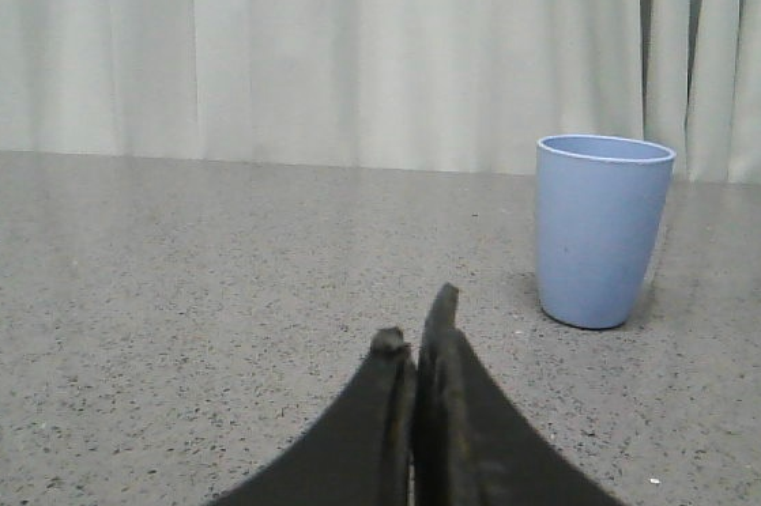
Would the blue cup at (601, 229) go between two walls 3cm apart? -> nope
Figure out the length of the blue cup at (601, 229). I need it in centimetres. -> 12.2cm end to end.
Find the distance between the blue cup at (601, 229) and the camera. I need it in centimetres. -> It's 37.1cm away.
